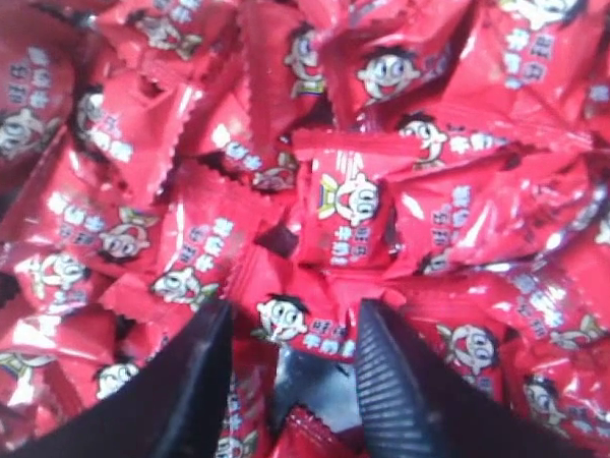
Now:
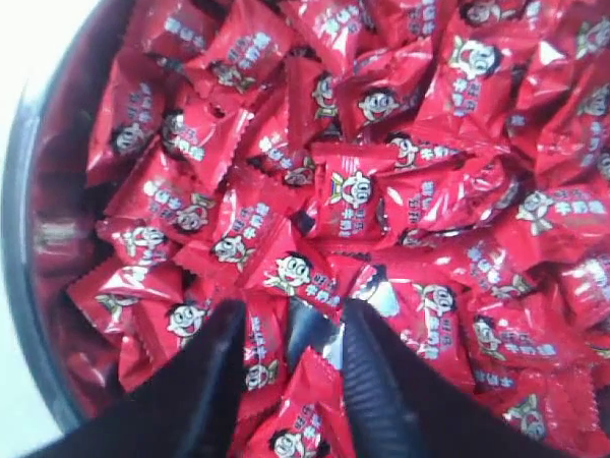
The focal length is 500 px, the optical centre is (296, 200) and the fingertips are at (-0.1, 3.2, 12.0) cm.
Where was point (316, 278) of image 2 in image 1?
[316, 324]
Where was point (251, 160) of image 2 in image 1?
[203, 158]
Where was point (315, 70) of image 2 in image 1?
[289, 22]
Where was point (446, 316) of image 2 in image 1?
[486, 373]
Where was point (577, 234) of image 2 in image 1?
out of view
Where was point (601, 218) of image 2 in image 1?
out of view
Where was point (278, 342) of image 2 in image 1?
[258, 408]
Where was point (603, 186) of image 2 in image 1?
out of view
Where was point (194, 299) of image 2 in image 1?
[133, 354]
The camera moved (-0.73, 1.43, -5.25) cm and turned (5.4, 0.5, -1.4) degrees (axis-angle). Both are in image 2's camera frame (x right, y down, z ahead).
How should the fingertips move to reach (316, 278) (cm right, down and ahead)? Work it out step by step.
In image 1: (316, 324)
Lens distortion: small
With the camera's turn undone = (316, 324) rotated by (-5.4, -0.5, 1.4) degrees = (308, 376)
Parallax in y = 376 - 278 = 98 px
Pixels from centre = 376 - 200 = 176 px
Depth = (focal length · move down - pixels from centre · move ahead) / parallax = (500 · 1.43 - 176 · (-5.25)) / 98 = (715 - (-924)) / 98 = 1639 / 98 = 16.7 cm
Right of the camera = (x - centre x) · depth / focal length = (316 - 296) · 16.7 / 500 = 0.7 cm
Down from the camera = (y - centre y) · depth / focal length = (278 - 200) · 16.7 / 500 = 2.6 cm
From the fingertips = (right, down, depth) - fingertips = (0.7, 2.6, 16.7) - (-0.1, 3.2, 12.0) = (0.8, -0.6, 4.7) cm
Between the fingers? no
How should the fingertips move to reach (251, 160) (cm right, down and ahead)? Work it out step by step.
In image 1: (203, 158)
Lens distortion: small
With the camera's turn undone = (203, 158) rotated by (-5.4, -0.5, 1.4) degrees = (199, 203)
Parallax in x = 199 - 251 = -52 px
Pixels from centre = 199 - 296 = -97 px
Depth = (focal length · move right - pixels from centre · move ahead) / parallax = (500 · (-0.73) - (-97) · (-5.25)) / (-52) = (-365 - 509.25) / (-52) = -874.25 / (-52) = 16.8 cm
Right of the camera = (x - centre x) · depth / focal length = (251 - 296) · 16.8 / 500 = -1.5 cm
Down from the camera = (y - centre y) · depth / focal length = (160 - 200) · 16.8 / 500 = -1.3 cm
From the fingertips = (right, down, depth) - fingertips = (-1.5, -1.3, 16.8) - (-0.1, 3.2, 12.0) = (-1.4, -4.5, 4.8) cm
Between the fingers? no
